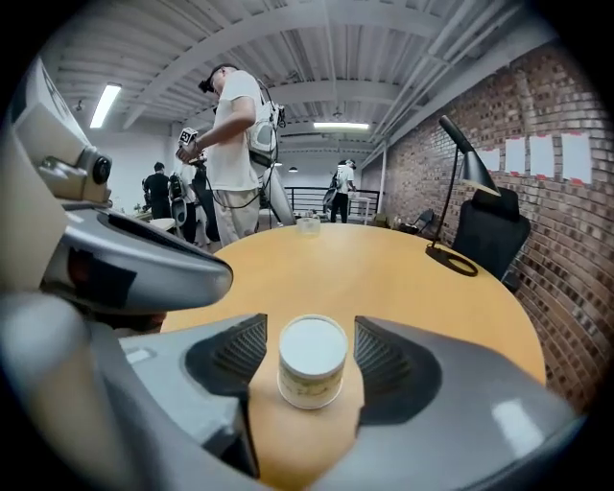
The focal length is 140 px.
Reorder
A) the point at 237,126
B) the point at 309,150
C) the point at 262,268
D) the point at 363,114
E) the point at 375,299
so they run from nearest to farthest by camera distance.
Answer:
the point at 375,299
the point at 262,268
the point at 237,126
the point at 363,114
the point at 309,150

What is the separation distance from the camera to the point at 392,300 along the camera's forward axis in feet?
0.84

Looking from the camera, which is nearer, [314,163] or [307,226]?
[307,226]

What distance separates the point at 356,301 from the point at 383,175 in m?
4.82

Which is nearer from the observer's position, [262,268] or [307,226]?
[262,268]

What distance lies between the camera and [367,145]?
4.31m

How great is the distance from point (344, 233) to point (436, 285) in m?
0.43

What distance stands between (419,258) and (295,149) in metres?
5.17

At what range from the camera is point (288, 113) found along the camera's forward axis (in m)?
2.92

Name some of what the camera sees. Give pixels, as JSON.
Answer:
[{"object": "cup", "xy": [312, 362]}]

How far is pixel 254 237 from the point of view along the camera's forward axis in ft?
1.94

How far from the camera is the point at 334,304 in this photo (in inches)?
10.04

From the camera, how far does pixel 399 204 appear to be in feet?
9.82

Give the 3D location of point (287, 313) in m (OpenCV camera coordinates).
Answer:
(-0.036, 0.120, 0.234)

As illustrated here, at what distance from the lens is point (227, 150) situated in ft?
2.03

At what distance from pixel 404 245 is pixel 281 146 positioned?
5.24 metres

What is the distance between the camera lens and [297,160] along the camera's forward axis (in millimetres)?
4503

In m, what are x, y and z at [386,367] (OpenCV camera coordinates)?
(0.039, 0.062, 0.053)
